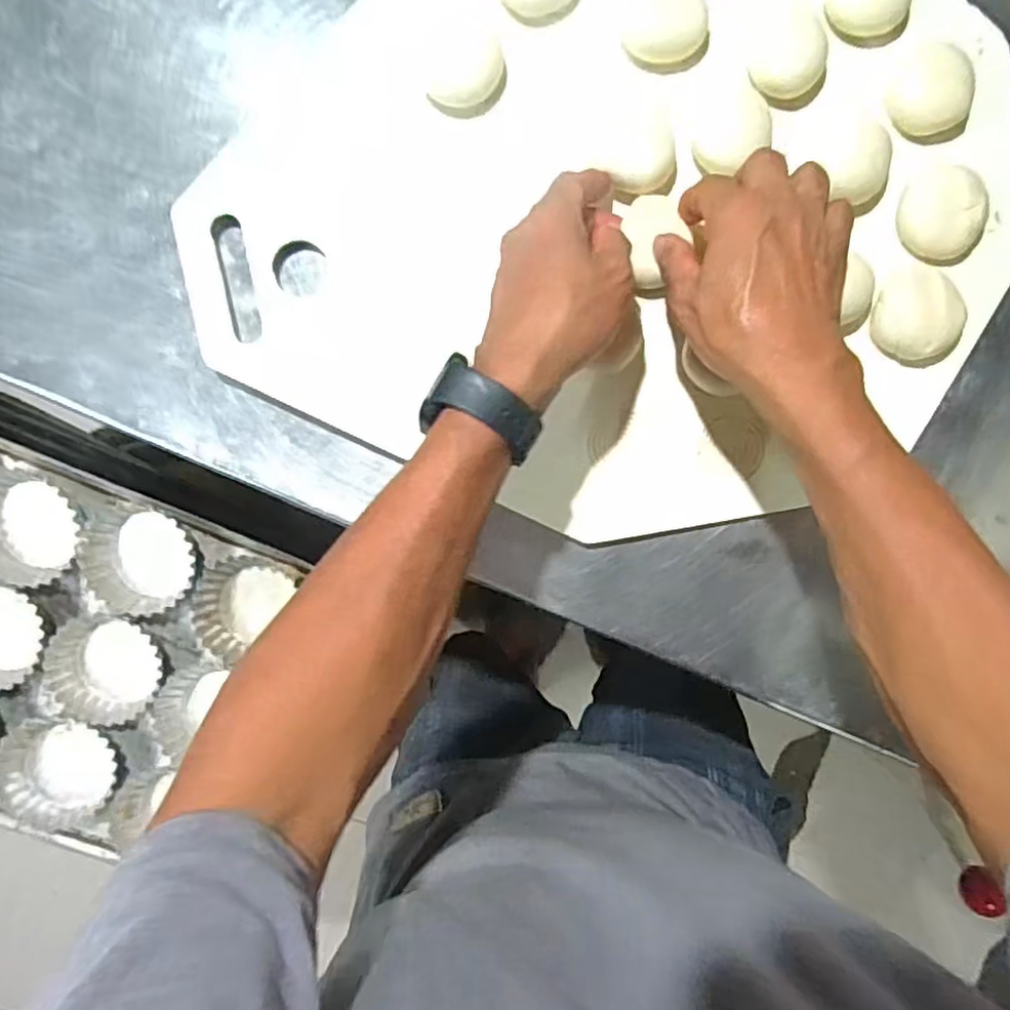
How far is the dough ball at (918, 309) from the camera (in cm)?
42.0
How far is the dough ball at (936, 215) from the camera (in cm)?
41.8
